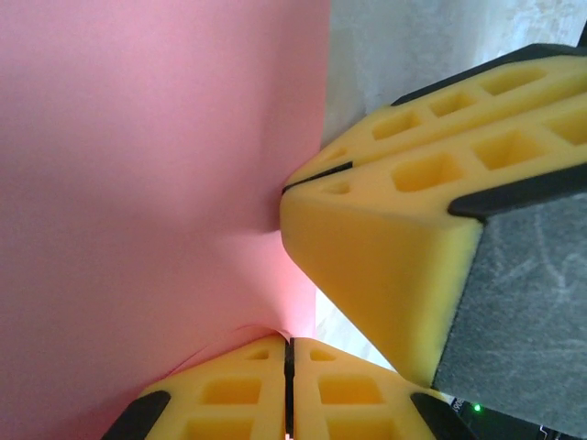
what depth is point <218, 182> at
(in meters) approx. 0.068 meters
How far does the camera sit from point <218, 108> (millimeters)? approx. 63 millimeters
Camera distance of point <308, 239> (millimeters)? approx. 71 millimeters
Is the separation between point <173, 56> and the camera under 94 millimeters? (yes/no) yes
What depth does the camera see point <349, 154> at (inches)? approx. 2.9 inches
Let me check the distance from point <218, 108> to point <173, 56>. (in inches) approx. 0.4 inches
